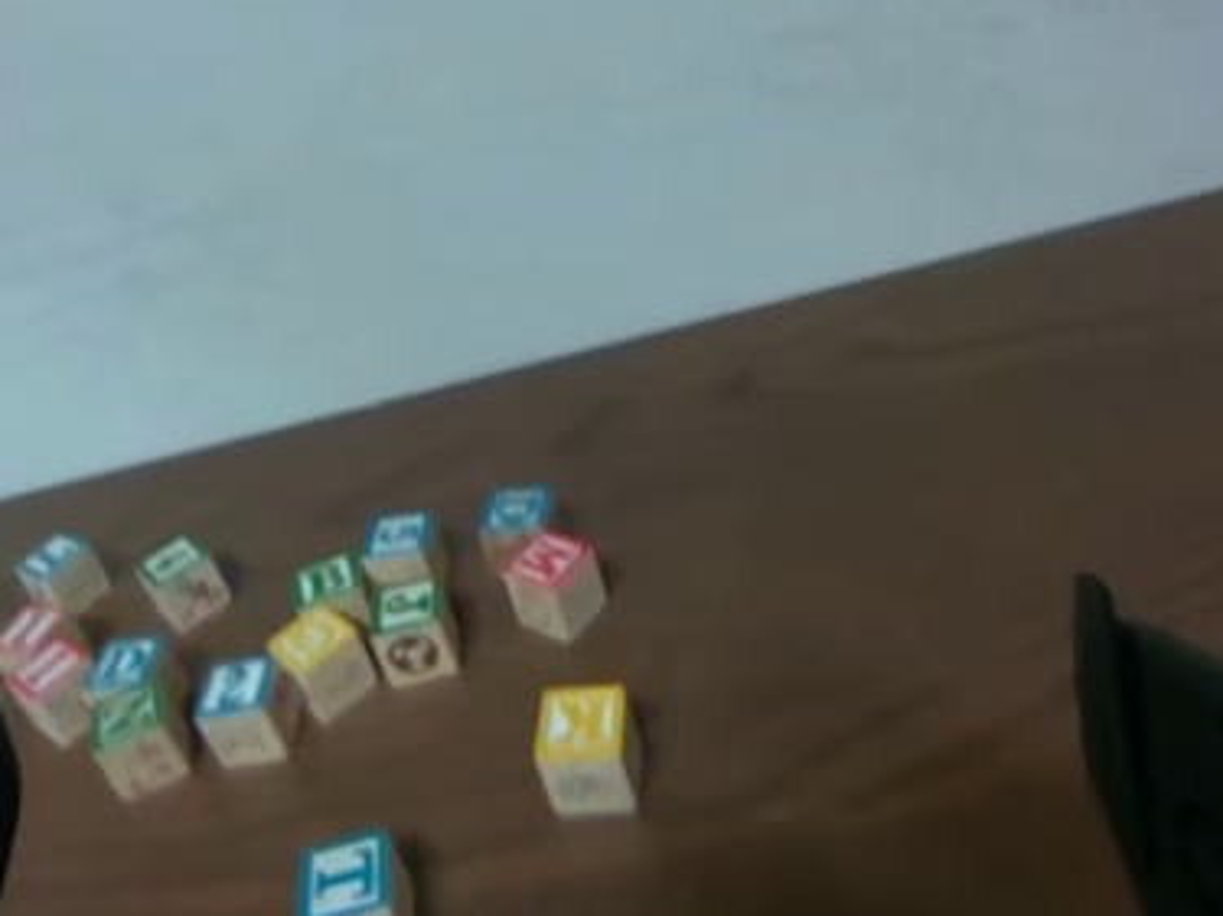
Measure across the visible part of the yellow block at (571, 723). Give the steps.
Physical size ≈ 3.0 cm
Opposite edges: (539, 723), (624, 723)
Apparent size = 624 − 539 = 85 px
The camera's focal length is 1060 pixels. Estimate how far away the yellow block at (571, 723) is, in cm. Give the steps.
Depth = focal length × physical size ÷ apparent size = 1060 × 3.0 ÷ 85 = 37.4 cm
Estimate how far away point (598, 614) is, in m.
0.454
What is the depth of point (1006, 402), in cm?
50.8
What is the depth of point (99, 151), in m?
0.583
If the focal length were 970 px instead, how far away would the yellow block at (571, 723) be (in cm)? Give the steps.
Depth = focal length × physical size ÷ apparent size = 970 × 3.0 ÷ 85 = 34.2 cm
